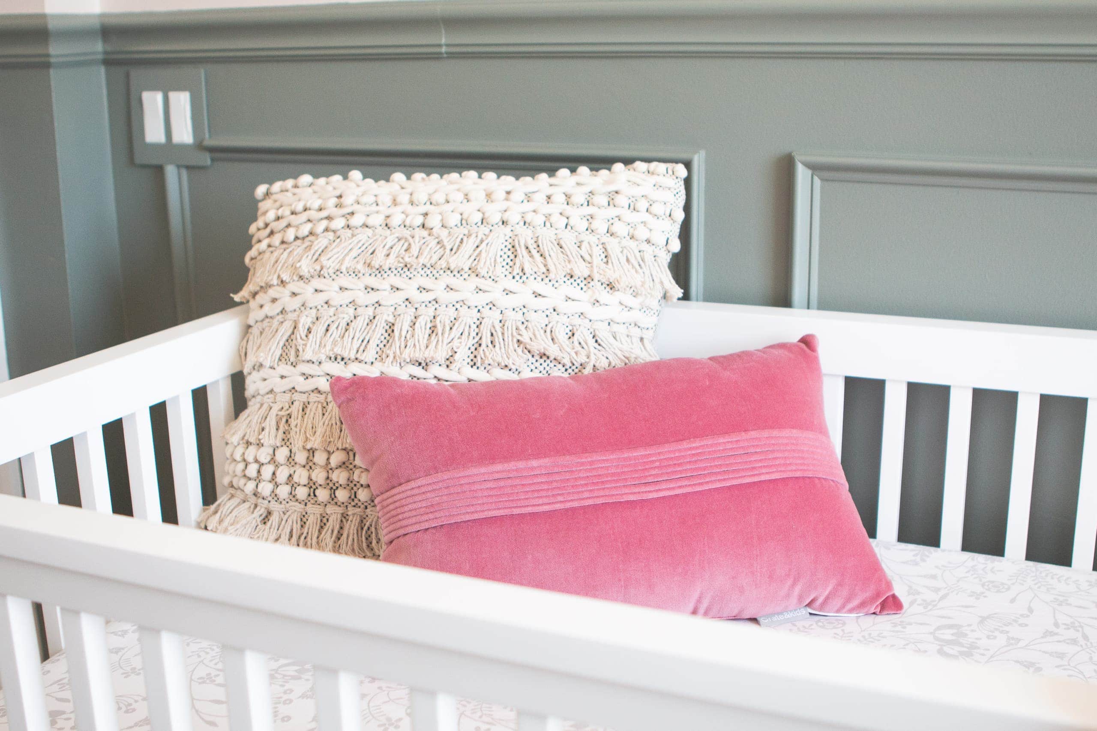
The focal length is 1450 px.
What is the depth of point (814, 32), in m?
1.55
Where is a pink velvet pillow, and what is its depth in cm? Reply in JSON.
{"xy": [625, 484], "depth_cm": 132.0}
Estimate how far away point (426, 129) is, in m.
1.76
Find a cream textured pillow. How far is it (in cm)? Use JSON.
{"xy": [427, 314], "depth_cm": 147.5}
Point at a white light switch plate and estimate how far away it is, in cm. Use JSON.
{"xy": [168, 116], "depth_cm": 188.1}
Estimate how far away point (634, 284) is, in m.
1.49
